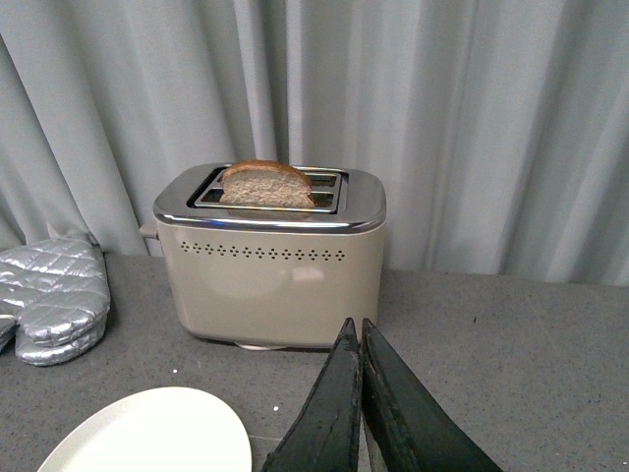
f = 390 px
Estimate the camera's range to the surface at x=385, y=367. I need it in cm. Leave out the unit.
7.9

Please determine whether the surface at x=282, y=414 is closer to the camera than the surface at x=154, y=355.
Yes.

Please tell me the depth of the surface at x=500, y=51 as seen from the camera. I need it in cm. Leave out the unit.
47.1

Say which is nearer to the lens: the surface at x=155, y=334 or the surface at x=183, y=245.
surface at x=183, y=245

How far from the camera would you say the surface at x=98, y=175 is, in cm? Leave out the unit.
57.8

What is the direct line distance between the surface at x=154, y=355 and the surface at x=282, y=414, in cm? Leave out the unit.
18.0

